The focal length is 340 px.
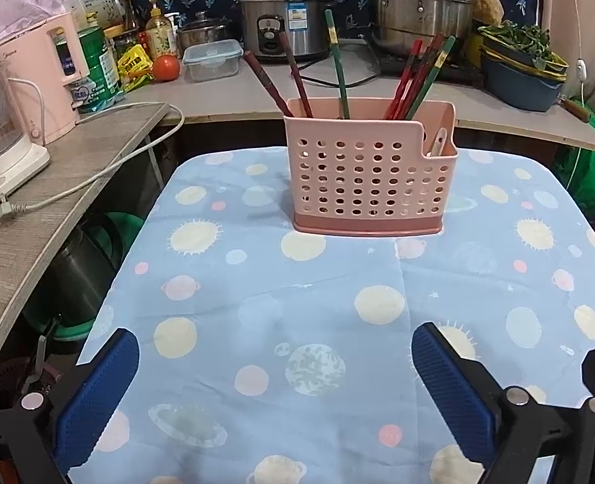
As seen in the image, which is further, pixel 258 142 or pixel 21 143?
pixel 258 142

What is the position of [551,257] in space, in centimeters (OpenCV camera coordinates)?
(32.7, 2.3, 34.0)

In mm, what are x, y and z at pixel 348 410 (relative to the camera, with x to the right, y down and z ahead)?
(44, 138, 250)

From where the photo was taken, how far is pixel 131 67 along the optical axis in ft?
2.523

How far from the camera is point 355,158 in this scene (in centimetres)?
32.6

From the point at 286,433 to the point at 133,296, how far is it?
223 mm

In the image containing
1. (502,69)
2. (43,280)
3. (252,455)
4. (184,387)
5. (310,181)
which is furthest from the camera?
(502,69)

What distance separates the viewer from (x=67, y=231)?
1.121ft

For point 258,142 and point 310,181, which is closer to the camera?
point 310,181

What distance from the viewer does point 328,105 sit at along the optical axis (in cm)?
34.9

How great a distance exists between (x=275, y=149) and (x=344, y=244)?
0.807 feet

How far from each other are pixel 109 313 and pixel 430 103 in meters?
0.428

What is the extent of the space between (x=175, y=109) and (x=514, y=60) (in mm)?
730

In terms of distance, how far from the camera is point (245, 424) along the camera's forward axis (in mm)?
244

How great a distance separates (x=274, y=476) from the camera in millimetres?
212

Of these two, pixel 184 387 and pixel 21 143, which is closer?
pixel 184 387

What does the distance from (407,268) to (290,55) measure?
0.263 meters

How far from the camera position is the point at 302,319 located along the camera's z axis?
31.5 centimetres

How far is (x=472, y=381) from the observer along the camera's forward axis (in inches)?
3.01

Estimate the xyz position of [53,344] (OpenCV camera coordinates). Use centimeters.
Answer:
(-44.4, 19.5, 47.8)

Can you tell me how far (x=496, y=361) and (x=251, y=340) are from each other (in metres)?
0.235

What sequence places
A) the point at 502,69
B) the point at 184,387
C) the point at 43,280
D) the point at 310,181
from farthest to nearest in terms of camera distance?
the point at 502,69 > the point at 43,280 > the point at 310,181 > the point at 184,387

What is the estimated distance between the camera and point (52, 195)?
379 millimetres
